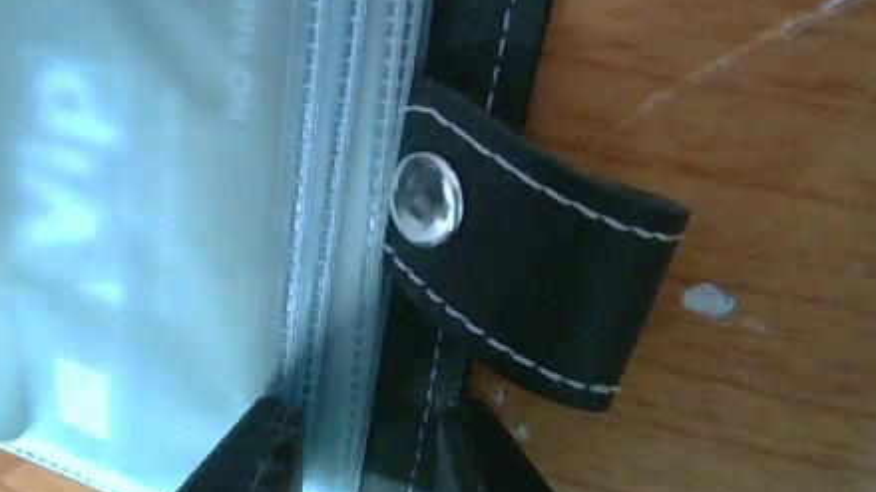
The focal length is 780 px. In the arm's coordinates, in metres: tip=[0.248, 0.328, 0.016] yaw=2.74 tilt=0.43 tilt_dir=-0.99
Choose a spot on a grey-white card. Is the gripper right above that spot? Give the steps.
Grey-white card: at (108, 148)
Going straight down, the gripper lands at: (377, 429)
Error right in the image ≈ -0.028 m
Error up in the image ≈ 0.036 m
Image right, in the arm's axes = (cos(yaw), sin(yaw)) = (cos(2.74), sin(2.74)) = (-0.920, 0.391)
Image up, in the arm's axes = (-sin(yaw), cos(yaw)) = (-0.391, -0.920)
Move = error right × image right + error up × image up = -0.028 × (-0.920, 0.391) + 0.036 × (-0.391, -0.920) = (0.012, -0.044) m
Target = tip + move = (0.248, 0.328) + (0.012, -0.044) = (0.260, 0.284) m
Distance to move = √(0.012² + (-0.044)²) = 0.046 m
Lined up (within 0.02 m)? 0.046 ≥ 0.02, so no
